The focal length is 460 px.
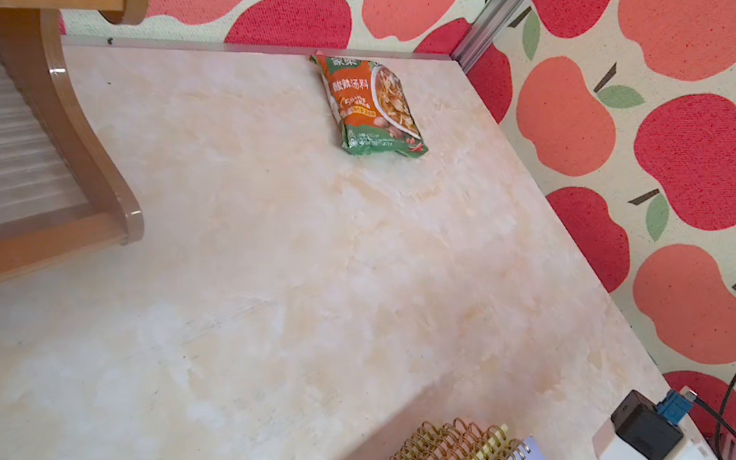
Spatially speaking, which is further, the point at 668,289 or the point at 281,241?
the point at 668,289

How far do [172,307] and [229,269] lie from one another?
5.3 centimetres

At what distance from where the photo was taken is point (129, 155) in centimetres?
37.4

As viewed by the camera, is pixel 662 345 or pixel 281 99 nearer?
pixel 281 99

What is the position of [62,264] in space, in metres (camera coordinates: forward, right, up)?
(0.306, -0.193, -0.023)

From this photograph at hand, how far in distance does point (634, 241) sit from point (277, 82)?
0.579m

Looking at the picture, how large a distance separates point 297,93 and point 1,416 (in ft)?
1.229

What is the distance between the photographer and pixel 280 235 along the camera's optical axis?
410mm

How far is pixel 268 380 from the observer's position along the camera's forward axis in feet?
1.096

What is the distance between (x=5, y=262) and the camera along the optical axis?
10.50 inches

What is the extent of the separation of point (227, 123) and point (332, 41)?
24.9 cm

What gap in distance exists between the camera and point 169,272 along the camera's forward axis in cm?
34.0

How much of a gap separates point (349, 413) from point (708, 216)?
596 millimetres

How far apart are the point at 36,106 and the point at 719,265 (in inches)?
31.64

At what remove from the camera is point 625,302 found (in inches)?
28.99

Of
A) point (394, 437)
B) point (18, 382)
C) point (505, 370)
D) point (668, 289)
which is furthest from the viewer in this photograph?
point (668, 289)

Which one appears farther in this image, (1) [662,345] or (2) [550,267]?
(1) [662,345]

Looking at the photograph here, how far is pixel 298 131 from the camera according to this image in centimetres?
49.1

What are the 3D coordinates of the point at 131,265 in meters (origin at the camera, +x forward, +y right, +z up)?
(0.328, -0.162, -0.025)

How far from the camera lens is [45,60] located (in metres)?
0.309

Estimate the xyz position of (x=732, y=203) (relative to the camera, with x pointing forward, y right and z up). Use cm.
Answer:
(61.2, 50.6, 3.3)

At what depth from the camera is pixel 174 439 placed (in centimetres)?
28.4

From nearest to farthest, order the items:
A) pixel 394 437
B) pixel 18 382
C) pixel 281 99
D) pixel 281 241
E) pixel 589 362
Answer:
pixel 18 382
pixel 394 437
pixel 281 241
pixel 281 99
pixel 589 362
